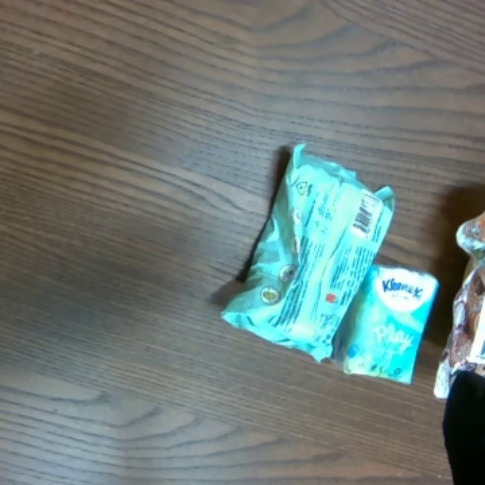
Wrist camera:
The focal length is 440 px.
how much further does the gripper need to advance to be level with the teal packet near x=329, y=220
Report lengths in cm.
18.0 centimeters

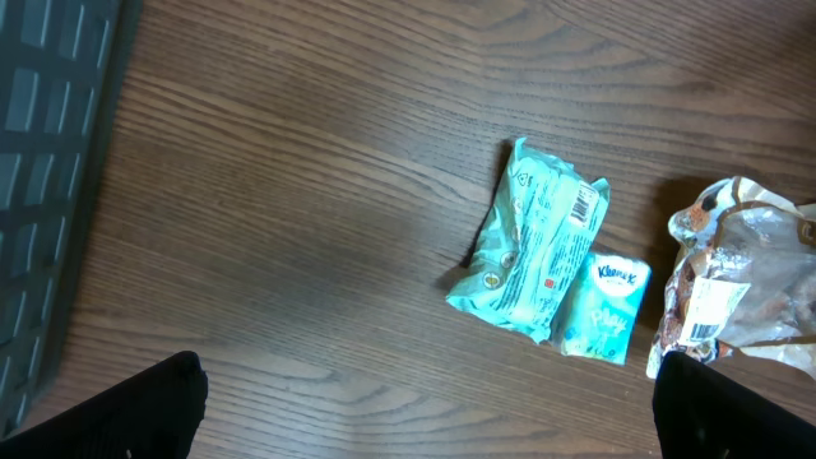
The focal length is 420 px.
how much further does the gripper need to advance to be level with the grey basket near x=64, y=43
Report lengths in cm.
13.4 centimeters

